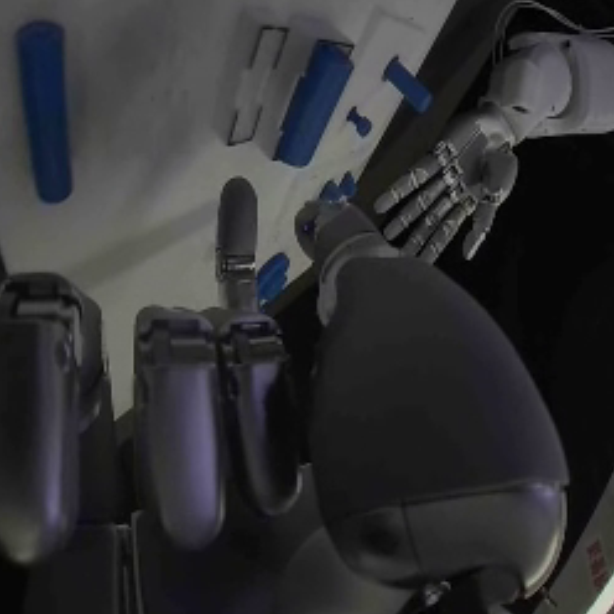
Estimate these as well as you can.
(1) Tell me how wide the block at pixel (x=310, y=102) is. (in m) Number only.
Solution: 0.025
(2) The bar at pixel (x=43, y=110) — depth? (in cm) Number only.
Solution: 7.9
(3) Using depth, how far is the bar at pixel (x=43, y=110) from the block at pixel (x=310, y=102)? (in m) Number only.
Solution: 0.135
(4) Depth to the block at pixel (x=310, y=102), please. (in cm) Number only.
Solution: 17.8
